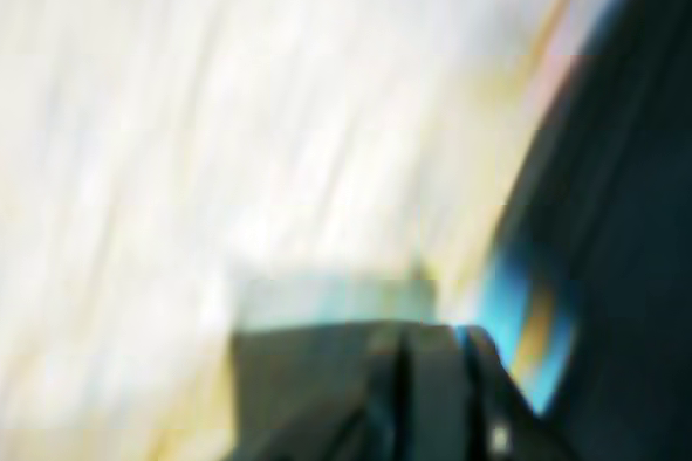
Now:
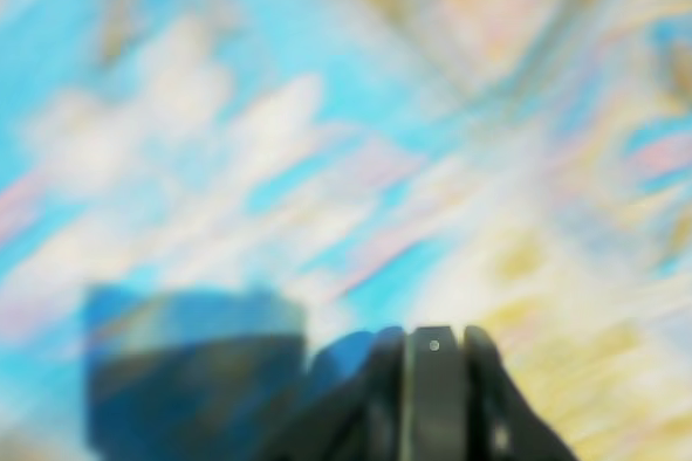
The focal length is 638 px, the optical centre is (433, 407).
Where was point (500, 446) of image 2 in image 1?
on the gripper
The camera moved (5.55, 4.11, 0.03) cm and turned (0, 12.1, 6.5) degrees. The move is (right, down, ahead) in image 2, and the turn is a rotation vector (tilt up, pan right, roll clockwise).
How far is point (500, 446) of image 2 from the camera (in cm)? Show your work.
Match in image 1: it moves with the camera, so can't triangulate
Depth ≈ 9.1 cm
